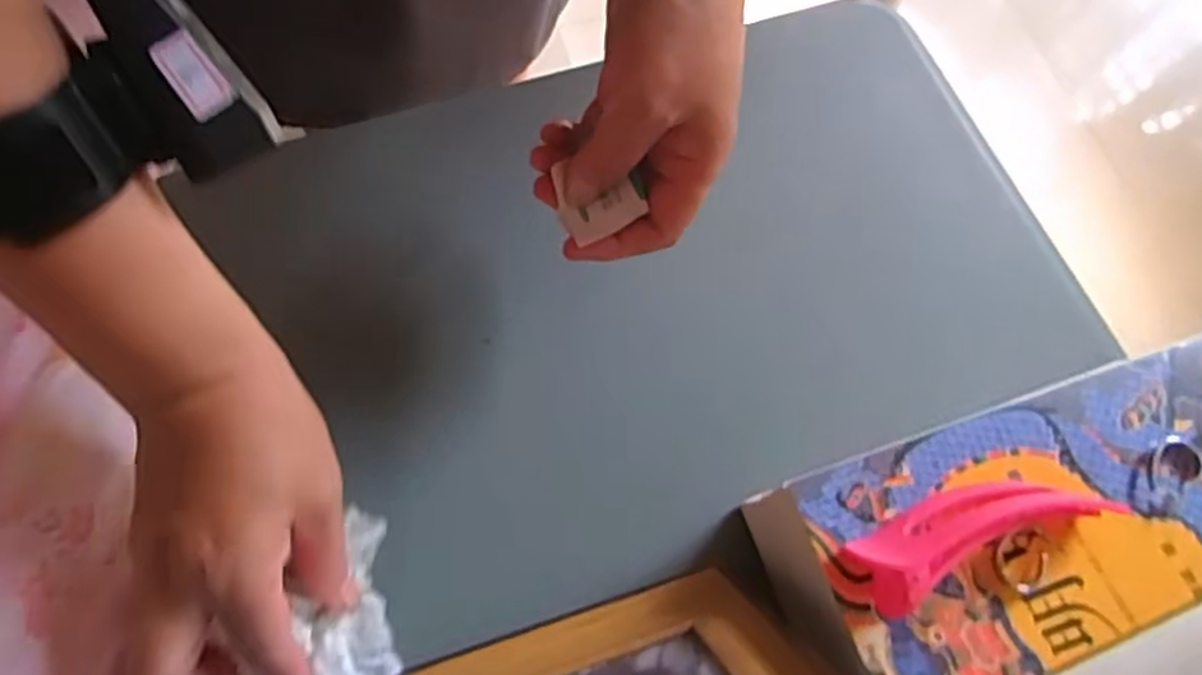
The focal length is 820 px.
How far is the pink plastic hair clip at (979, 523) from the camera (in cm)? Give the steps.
Opposite edges: (855, 603), (1090, 492)
Physical size ~ 9.7 cm
Size in the image = sqrt((1090 - 855)**2 + (603 - 492)**2) = 260 px
Depth = focal length * physical size / size in the image = 820 * 9.7 / 260 = 30.6 cm
